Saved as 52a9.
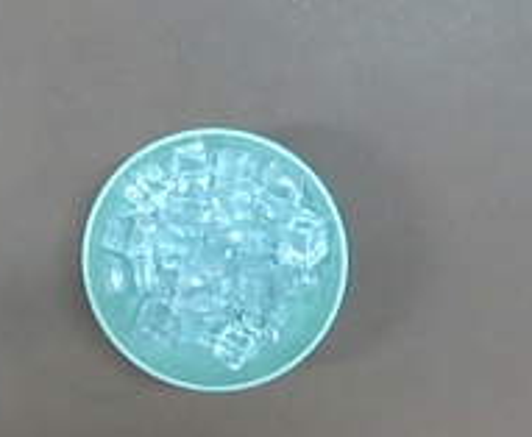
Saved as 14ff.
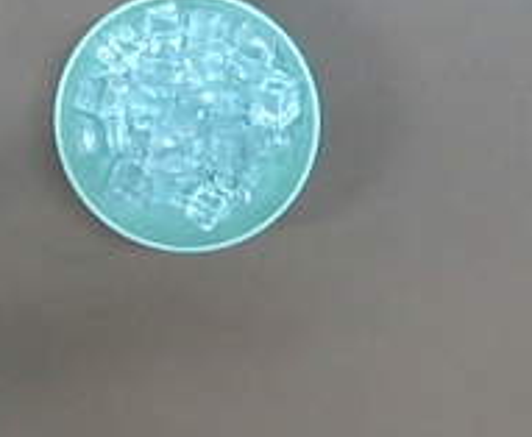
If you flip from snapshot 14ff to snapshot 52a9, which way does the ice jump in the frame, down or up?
Down
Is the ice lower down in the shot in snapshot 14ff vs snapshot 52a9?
No
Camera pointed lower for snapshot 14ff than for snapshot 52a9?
Yes
